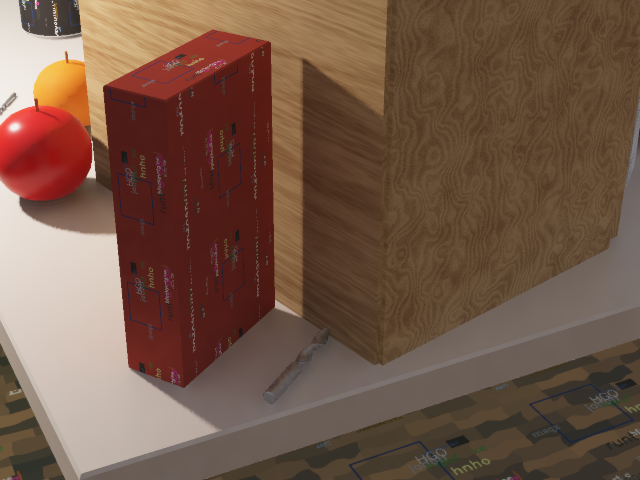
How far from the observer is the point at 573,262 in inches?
30.91

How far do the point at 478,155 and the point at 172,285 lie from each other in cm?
18.8

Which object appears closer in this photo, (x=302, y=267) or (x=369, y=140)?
(x=369, y=140)

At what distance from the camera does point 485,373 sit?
71.0 cm

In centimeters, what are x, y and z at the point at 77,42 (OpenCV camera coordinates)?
(-23.8, -19.4, 115.4)

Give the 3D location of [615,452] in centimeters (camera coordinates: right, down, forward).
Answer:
(51.3, 36.9, 204.3)

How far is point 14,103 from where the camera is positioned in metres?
1.022

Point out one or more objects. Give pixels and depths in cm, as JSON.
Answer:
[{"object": "box", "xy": [193, 201], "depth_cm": 62.6}]

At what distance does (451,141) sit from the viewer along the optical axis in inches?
25.59

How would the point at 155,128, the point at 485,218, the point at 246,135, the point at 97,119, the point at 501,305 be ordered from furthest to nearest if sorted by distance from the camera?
the point at 97,119, the point at 501,305, the point at 485,218, the point at 246,135, the point at 155,128

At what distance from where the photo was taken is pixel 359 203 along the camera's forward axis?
25.56 inches

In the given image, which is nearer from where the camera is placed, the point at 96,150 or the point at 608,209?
the point at 608,209

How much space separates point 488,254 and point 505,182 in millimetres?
47

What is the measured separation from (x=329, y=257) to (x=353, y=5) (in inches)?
6.20

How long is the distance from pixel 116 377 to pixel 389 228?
0.180m

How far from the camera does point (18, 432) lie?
208.0 centimetres

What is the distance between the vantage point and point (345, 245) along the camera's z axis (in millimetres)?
672

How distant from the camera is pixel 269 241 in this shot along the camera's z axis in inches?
28.05
